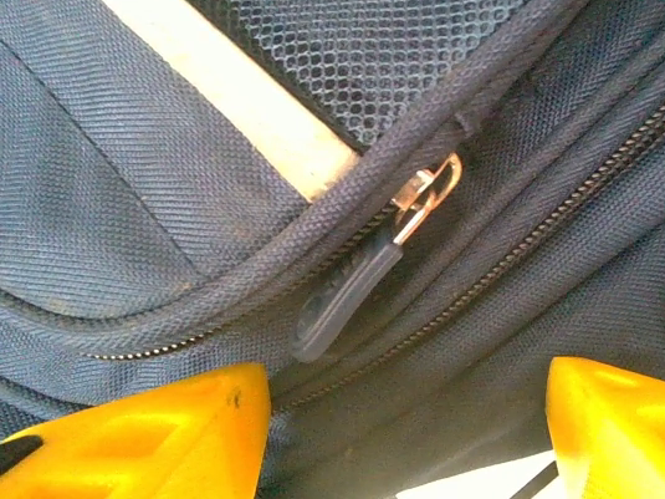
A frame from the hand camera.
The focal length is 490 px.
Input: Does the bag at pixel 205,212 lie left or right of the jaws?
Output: left
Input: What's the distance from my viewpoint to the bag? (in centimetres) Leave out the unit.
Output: 7.8
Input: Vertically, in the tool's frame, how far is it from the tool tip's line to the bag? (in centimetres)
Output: up by 3.7
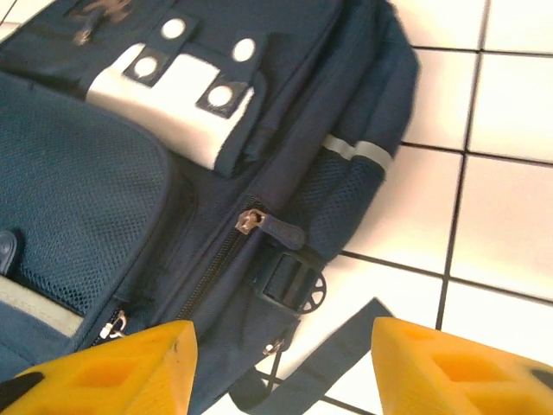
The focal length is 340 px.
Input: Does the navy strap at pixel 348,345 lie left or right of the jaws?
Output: right
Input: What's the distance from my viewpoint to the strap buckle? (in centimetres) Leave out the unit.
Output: 19.4
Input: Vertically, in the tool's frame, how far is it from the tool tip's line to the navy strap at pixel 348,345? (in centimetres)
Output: down by 11.7
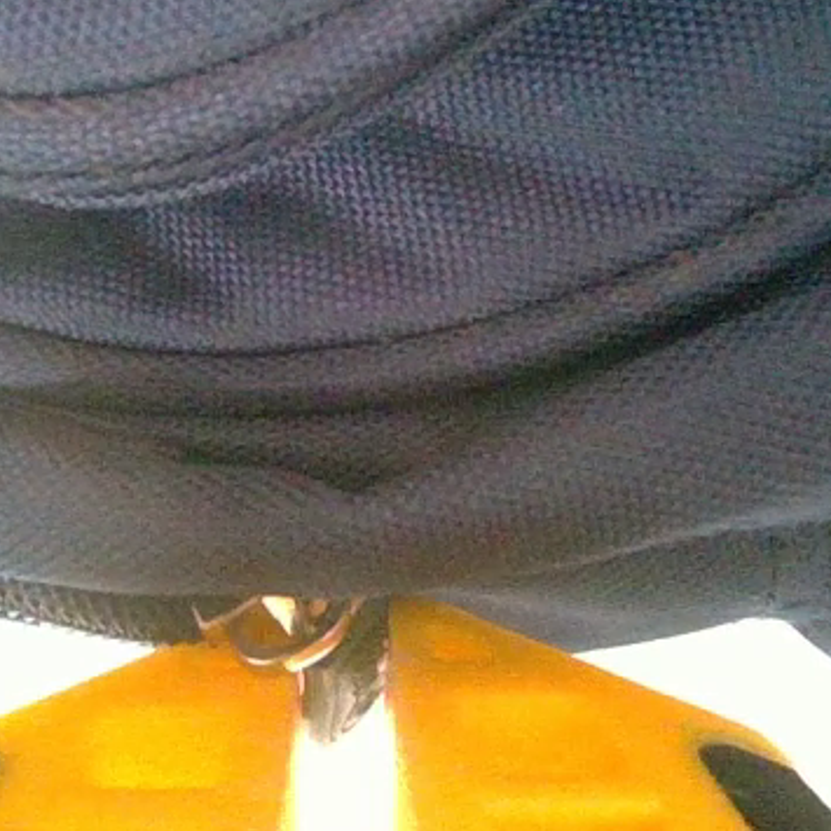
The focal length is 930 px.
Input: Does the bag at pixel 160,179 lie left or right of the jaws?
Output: left
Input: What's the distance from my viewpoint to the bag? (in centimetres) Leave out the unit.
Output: 5.9
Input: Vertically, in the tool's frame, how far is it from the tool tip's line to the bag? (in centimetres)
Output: up by 5.3
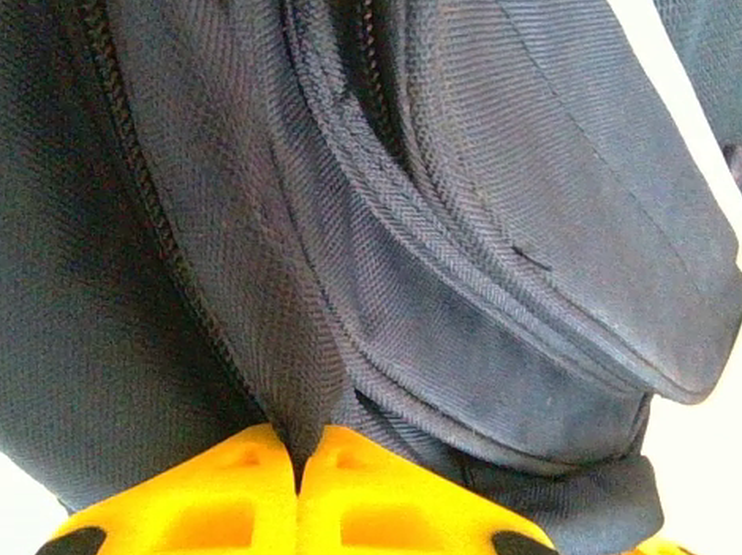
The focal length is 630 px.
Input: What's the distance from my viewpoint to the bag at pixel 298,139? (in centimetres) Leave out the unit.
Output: 10.3
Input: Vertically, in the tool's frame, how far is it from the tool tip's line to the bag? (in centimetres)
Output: up by 4.0
